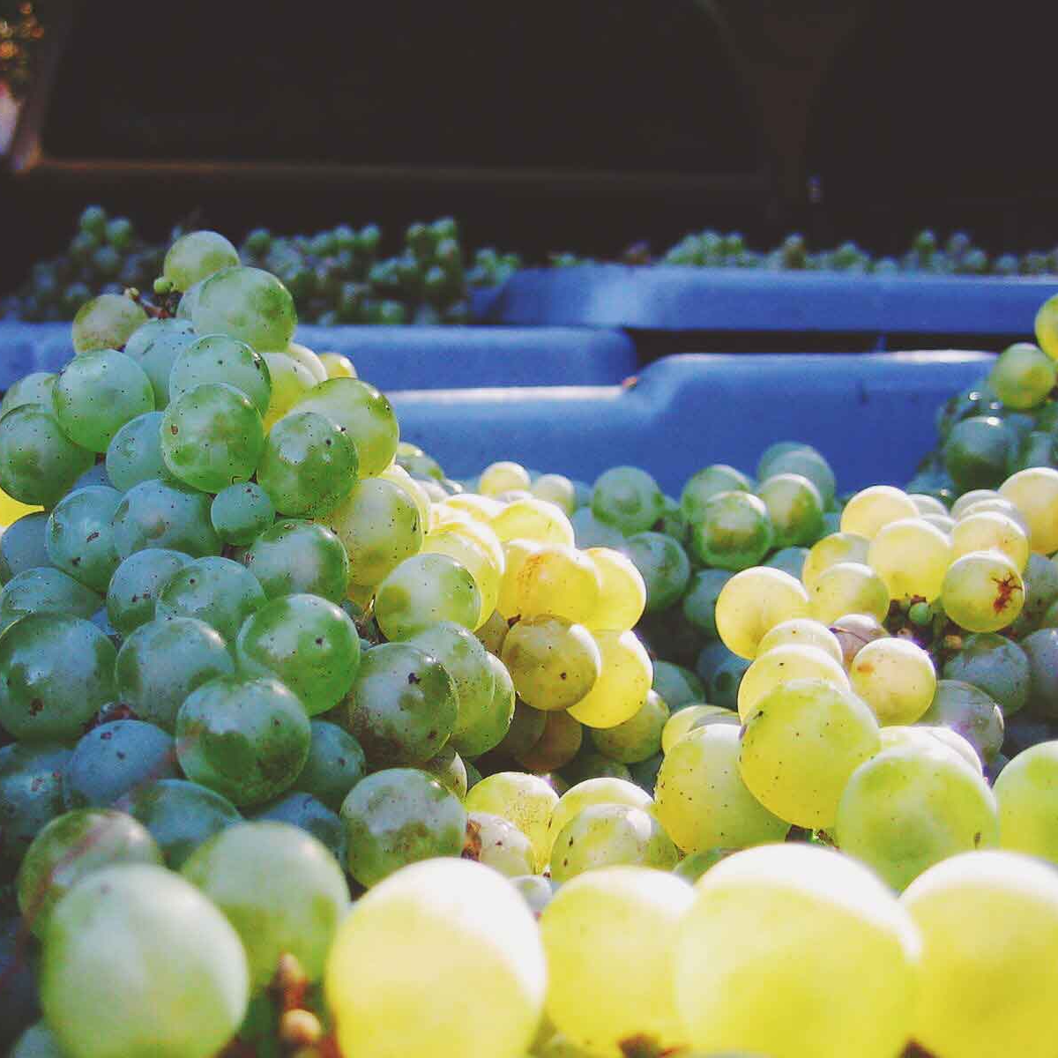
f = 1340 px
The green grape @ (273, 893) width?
0.014 m
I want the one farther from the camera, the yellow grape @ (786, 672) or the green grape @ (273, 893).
The yellow grape
